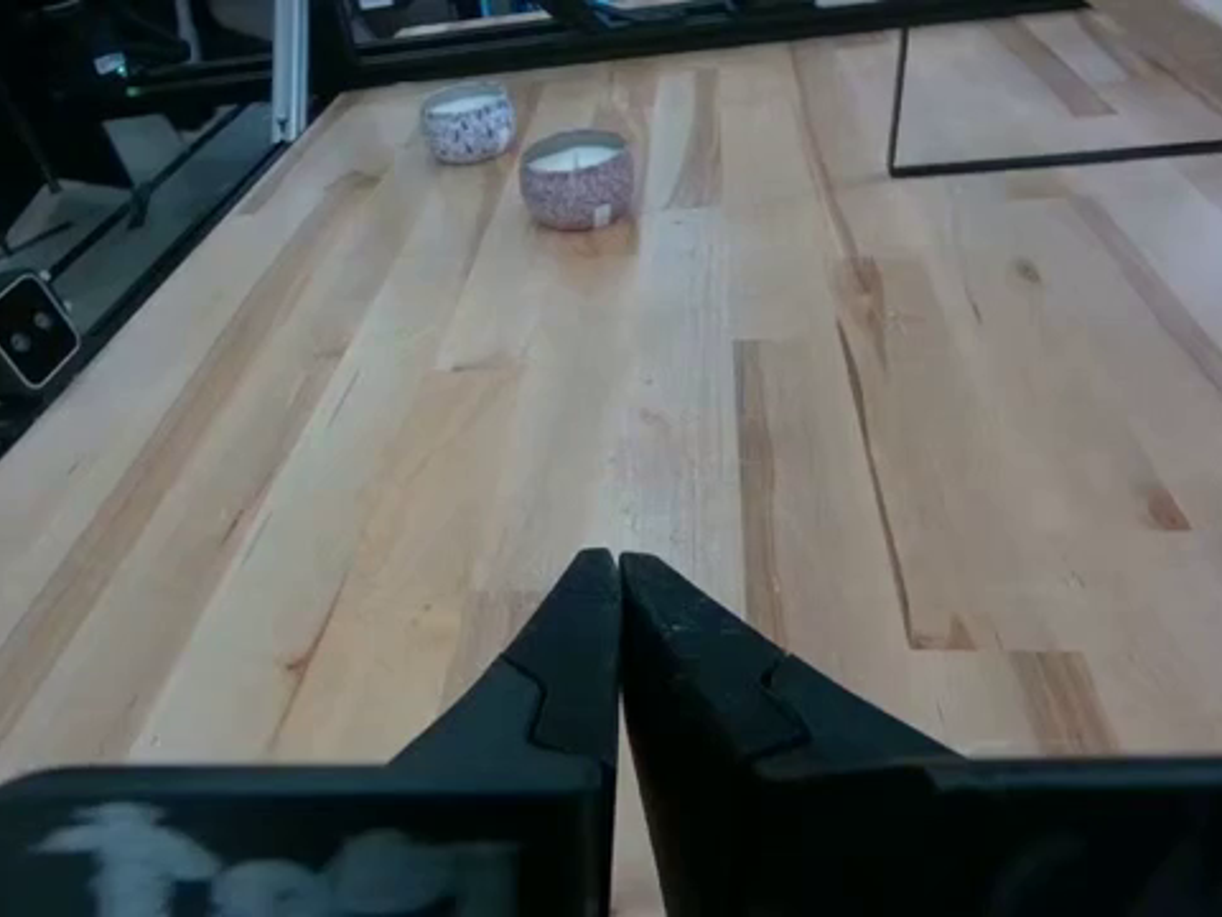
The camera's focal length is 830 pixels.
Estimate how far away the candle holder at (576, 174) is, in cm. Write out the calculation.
Physical size ≈ 6.0 cm
Edges: (520, 180), (632, 180)
Size in the image = 632 - 520 = 112 px
Distance = focal length * physical size / size in the image = 830 * 6.0 / 112 = 44.5 cm
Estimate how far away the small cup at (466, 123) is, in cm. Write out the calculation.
Physical size ≈ 6.2 cm
Edges: (423, 131), (516, 115)
Size in the image = sqrt((516 - 423)^2 + (131 - 115)^2) = 94 px
Distance = focal length * physical size / size in the image = 830 * 6.2 / 94 = 54.7 cm
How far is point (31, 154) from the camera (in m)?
3.063
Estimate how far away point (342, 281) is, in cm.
45.0
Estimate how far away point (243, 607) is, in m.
0.279
